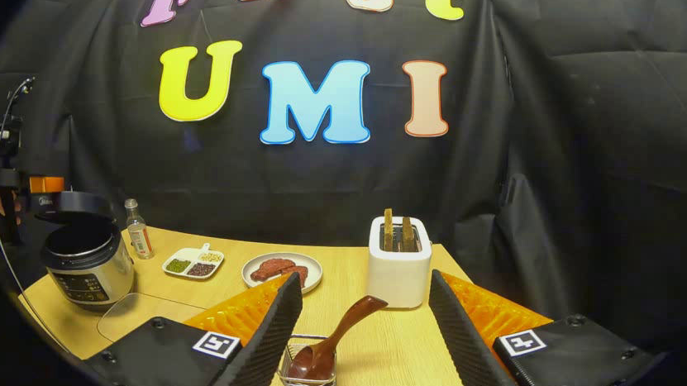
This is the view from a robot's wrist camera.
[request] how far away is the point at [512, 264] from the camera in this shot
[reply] 73.6 centimeters
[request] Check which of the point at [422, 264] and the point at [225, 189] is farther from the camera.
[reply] the point at [225, 189]
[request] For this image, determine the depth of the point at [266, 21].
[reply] 73.3 centimeters
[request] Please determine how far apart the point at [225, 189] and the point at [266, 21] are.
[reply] 70.5 centimeters
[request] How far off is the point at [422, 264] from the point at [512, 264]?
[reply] 52.4 centimeters
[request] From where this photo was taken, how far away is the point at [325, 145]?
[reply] 86.8 centimeters
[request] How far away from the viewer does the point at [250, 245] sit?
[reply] 79.0 centimeters
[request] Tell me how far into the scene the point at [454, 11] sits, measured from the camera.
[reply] 79.3 centimeters
